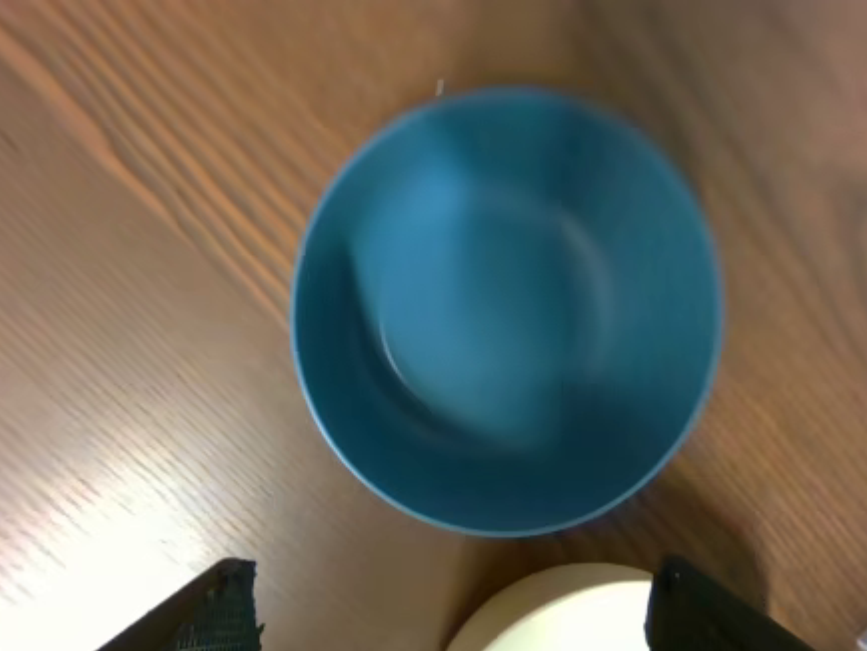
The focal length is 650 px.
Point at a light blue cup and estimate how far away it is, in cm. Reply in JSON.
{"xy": [506, 296], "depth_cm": 30.7}
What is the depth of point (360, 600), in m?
0.306
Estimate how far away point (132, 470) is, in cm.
28.4
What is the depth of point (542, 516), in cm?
25.8
